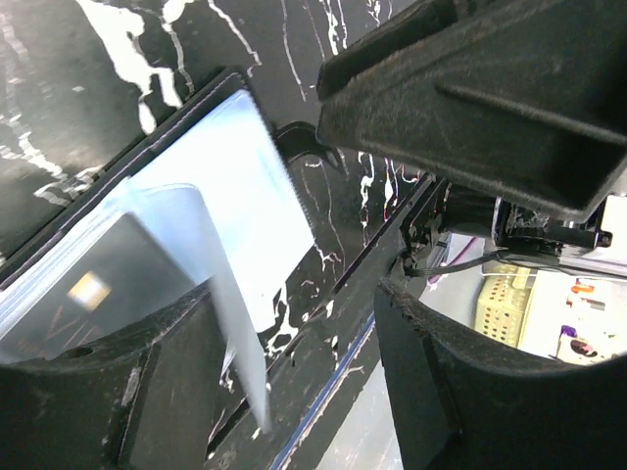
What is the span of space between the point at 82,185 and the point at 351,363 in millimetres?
254

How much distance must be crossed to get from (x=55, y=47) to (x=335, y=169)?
6.59 inches

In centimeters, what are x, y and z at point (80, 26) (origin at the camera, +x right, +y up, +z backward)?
(-7.0, 6.5, -11.7)

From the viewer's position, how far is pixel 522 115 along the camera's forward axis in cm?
10.4

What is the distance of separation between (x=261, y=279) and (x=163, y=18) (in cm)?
11.8

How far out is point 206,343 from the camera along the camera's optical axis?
0.111 meters

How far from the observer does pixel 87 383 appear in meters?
0.052

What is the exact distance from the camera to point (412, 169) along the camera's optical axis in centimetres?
35.8

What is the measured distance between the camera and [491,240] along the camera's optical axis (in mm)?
398

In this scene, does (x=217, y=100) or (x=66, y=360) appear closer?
(x=66, y=360)

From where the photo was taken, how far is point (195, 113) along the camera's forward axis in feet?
0.508

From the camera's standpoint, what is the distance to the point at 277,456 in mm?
259

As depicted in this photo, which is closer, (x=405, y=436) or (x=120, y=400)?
(x=120, y=400)

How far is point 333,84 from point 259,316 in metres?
0.127

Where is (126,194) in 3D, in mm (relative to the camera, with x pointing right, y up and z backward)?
(-61, 15, -129)

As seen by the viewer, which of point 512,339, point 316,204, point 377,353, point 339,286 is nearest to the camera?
point 316,204

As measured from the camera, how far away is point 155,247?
0.138m

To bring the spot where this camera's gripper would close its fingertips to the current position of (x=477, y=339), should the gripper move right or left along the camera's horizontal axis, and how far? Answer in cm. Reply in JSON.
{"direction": "right", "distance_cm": 4.0}

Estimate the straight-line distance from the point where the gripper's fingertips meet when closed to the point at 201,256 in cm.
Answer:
4.3

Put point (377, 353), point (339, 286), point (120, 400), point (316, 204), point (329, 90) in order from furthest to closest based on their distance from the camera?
point (377, 353)
point (339, 286)
point (316, 204)
point (329, 90)
point (120, 400)

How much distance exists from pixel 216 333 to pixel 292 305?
0.384 feet

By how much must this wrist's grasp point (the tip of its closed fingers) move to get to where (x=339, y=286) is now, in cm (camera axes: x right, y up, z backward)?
(2.6, -1.7, -13.4)

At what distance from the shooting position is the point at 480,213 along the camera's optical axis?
15.54 inches

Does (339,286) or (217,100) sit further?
(339,286)

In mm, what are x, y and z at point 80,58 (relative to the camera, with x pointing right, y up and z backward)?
(-71, 56, -119)

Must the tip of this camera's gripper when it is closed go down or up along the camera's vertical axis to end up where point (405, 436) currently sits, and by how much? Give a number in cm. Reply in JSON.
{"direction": "down", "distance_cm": 3.4}

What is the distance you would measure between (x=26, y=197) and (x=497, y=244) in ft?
1.274
